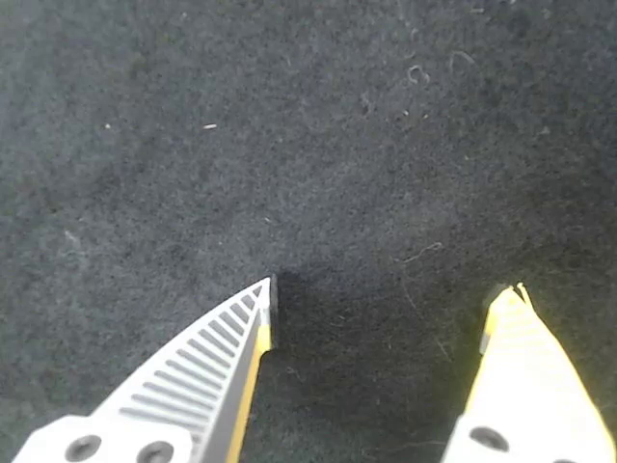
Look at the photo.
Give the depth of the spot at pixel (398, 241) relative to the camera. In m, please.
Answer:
0.120
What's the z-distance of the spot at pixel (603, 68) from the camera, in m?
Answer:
0.113
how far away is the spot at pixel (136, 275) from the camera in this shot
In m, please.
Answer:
0.124
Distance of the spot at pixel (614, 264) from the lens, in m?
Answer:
0.120
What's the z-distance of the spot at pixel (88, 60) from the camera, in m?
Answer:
0.116
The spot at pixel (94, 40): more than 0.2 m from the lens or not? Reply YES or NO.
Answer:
NO
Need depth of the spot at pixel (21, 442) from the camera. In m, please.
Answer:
0.130
